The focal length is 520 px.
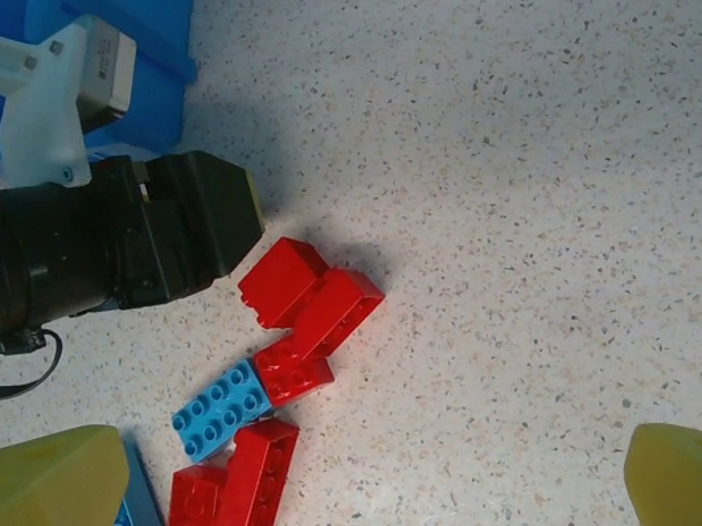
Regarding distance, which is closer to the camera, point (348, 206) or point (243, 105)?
point (348, 206)

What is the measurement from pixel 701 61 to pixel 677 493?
0.230 meters

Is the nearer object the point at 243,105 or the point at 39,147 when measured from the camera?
the point at 39,147

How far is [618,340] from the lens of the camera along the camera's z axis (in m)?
0.235

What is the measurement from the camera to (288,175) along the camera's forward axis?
0.315m

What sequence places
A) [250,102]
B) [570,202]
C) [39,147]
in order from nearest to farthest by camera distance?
[39,147] < [570,202] < [250,102]

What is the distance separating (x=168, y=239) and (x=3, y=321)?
65 millimetres

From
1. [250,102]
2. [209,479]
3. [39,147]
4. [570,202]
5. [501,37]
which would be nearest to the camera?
[39,147]

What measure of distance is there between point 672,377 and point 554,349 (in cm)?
5.1

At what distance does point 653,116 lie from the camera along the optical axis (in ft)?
0.781

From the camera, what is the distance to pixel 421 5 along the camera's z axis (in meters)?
0.292

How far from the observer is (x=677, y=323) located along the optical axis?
226mm

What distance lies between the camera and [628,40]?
24.6 cm

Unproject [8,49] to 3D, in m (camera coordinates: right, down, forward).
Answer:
(-0.147, -0.092, 0.224)

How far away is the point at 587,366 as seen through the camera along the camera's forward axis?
0.239 meters

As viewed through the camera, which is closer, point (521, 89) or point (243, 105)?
point (521, 89)

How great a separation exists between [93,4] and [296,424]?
0.830 ft

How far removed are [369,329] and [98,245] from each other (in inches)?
5.54

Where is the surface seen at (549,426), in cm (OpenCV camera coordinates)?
(9.4, 7.8, 24.3)

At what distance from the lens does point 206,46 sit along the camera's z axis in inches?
13.87

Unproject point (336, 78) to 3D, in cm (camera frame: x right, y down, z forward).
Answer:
(-0.9, -11.1, 30.9)

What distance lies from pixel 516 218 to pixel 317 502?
18.7cm

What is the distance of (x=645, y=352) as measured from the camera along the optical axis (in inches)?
9.03
